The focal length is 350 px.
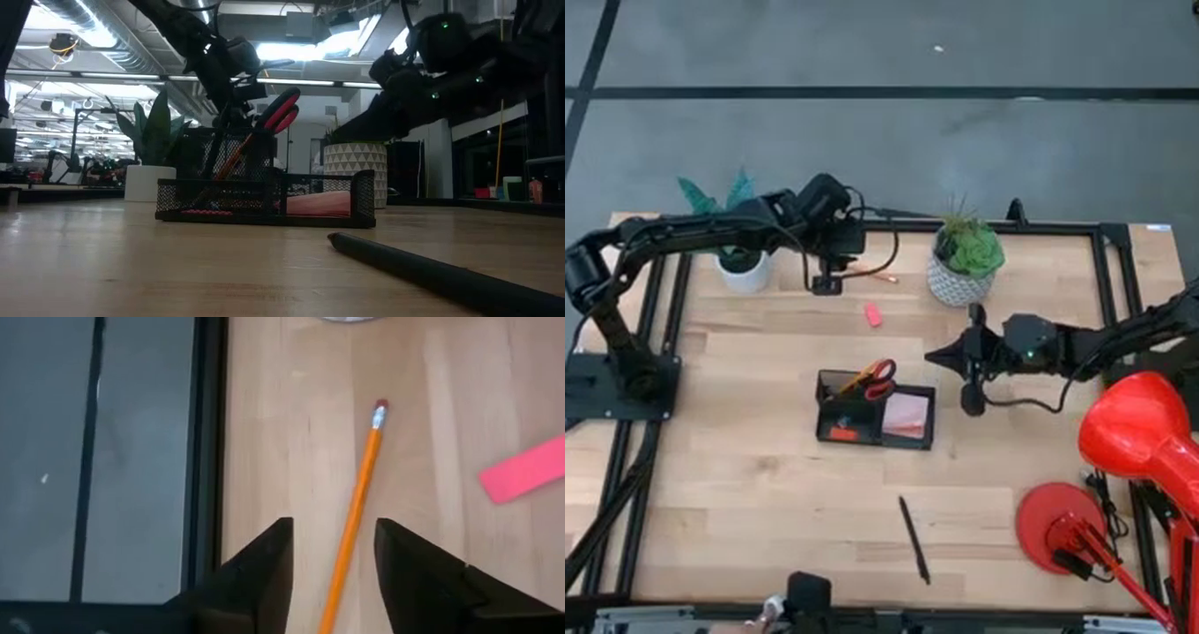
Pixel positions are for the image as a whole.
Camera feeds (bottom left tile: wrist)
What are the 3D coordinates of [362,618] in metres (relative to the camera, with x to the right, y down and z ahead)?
(0.047, 0.084, 0.205)

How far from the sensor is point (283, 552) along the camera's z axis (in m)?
0.08

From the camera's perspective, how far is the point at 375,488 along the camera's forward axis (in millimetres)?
216

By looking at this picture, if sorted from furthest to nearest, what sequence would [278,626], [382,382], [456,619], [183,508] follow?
1. [183,508]
2. [382,382]
3. [278,626]
4. [456,619]

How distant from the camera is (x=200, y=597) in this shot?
0.06 m

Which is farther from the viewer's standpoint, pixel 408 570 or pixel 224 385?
pixel 224 385

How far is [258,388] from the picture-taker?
0.26 meters

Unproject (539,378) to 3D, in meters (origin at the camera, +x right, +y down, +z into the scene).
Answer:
(0.143, -0.054, 0.190)

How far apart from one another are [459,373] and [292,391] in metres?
0.11

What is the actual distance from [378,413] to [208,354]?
0.14 metres

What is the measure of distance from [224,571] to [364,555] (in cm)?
15.6

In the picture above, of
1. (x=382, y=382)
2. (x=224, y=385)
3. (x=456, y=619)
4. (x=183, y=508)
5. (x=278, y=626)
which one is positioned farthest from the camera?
(x=224, y=385)

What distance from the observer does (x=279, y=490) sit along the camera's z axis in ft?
0.79

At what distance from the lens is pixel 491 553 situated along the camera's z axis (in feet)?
0.61

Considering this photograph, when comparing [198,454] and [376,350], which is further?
[198,454]

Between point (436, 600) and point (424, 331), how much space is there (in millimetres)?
202

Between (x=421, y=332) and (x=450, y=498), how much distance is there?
0.351ft

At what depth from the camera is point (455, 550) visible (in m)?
0.19

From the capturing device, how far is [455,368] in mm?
209

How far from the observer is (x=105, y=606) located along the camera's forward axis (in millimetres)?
37

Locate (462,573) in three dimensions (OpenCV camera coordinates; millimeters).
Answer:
(35, 19, 68)

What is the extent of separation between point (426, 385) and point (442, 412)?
0.80 inches

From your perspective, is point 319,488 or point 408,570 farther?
point 319,488
